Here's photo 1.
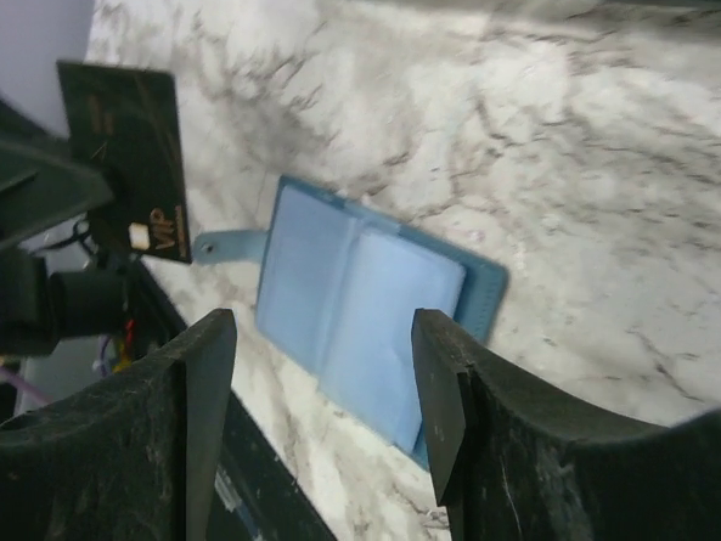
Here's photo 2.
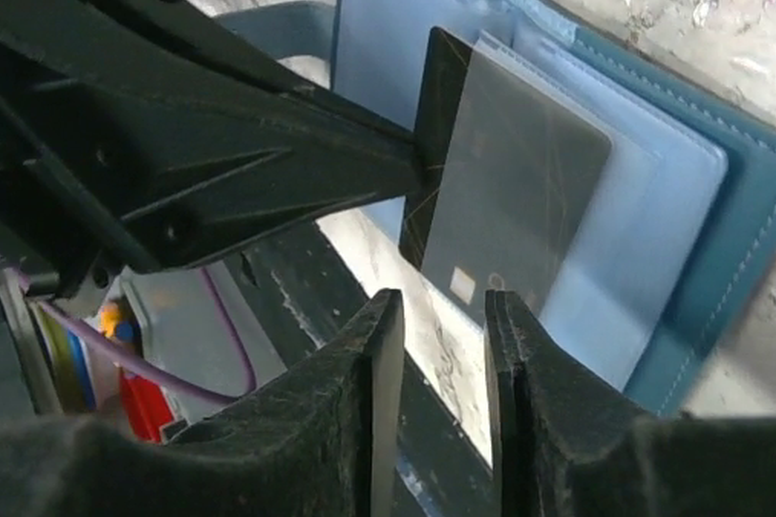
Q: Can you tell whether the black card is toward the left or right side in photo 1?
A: left
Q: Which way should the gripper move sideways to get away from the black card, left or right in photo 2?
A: left
